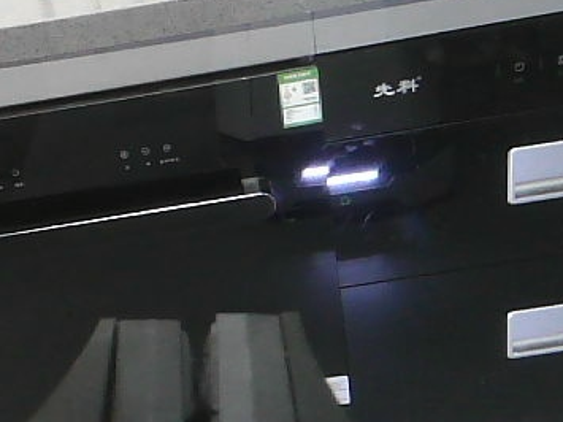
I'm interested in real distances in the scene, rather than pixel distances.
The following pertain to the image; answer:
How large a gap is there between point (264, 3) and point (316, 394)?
2.512 ft

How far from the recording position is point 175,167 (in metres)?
0.901

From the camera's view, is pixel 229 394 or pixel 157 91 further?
pixel 157 91

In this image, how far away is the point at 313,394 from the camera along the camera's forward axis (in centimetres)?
9.4

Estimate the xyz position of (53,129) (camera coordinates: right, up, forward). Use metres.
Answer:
(-0.256, 0.091, 0.855)

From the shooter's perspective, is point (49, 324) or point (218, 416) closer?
point (218, 416)

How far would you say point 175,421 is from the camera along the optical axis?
0.293 feet

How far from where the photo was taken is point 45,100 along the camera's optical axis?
85.0 centimetres

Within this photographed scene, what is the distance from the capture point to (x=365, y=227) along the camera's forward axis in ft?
3.217

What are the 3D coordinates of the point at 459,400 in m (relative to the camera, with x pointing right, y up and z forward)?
(0.243, -0.263, 1.141)

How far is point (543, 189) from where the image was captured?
987mm

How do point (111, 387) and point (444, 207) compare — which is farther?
point (444, 207)

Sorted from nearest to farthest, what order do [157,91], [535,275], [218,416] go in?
[218,416]
[157,91]
[535,275]

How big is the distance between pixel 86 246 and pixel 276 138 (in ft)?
0.842

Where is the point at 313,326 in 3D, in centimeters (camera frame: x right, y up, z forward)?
(4.0, -15.0, 103.8)

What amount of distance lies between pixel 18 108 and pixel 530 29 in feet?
1.877

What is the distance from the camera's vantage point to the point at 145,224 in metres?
0.889

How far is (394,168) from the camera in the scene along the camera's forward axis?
0.947m

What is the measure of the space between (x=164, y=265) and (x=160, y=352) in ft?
2.859

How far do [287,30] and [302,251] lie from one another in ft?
0.923

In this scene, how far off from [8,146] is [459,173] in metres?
0.529

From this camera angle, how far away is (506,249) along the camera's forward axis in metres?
1.024

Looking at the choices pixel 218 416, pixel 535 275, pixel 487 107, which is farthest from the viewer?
pixel 535 275
